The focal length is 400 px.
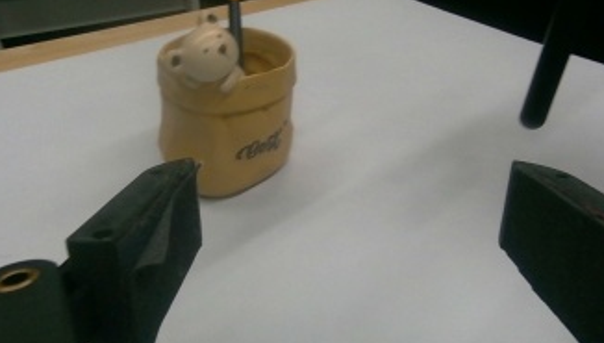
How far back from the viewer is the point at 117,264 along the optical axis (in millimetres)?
64

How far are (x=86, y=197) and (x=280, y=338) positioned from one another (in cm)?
14.5

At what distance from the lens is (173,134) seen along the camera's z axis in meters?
0.228

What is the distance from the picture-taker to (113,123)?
0.299 metres

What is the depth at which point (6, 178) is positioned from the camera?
0.813ft

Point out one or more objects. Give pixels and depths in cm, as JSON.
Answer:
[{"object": "cup", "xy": [225, 127], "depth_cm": 21.3}]

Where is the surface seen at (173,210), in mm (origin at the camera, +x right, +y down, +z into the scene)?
(-26, 8, 82)

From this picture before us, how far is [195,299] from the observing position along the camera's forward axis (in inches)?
7.65

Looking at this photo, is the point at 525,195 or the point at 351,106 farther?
the point at 351,106

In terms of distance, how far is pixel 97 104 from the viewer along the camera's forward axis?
31.7 cm

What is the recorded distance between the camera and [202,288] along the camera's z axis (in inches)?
7.84

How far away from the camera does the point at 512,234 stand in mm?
90

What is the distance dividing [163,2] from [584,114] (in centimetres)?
174.8

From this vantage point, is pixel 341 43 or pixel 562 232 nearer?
pixel 562 232

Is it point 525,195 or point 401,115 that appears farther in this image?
point 401,115

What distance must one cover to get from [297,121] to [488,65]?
0.803 feet

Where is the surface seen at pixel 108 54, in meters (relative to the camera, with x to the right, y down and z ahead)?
(-0.183, -0.111, 0.382)

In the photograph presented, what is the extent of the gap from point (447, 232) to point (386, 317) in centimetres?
7.3
